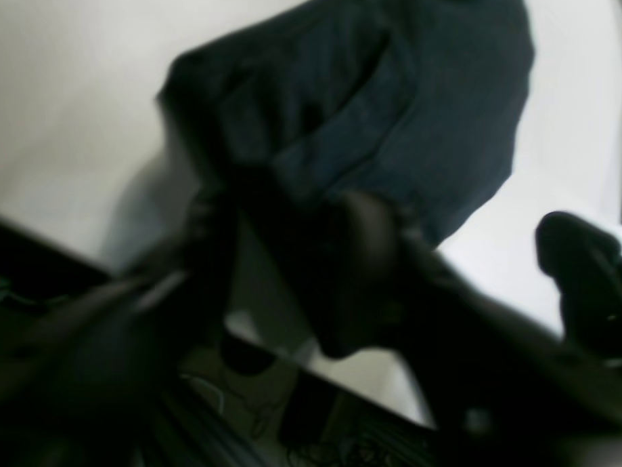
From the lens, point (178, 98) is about 0.132 m away.
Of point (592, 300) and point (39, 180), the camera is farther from point (592, 300).
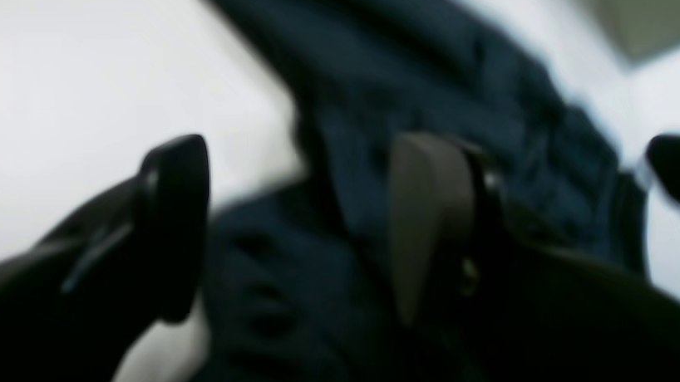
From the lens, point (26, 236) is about 0.140 m away.
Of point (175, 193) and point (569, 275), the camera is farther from point (175, 193).
